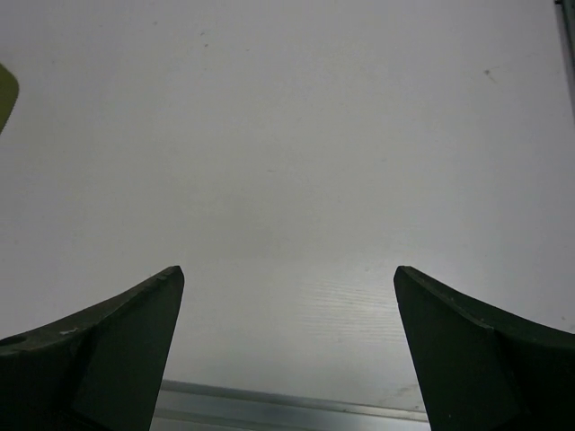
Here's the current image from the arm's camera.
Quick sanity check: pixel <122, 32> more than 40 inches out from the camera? no
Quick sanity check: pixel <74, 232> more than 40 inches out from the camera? no
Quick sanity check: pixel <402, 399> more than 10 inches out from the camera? yes
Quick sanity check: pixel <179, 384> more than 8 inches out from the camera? yes
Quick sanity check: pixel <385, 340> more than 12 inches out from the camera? yes
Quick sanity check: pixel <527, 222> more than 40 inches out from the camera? no
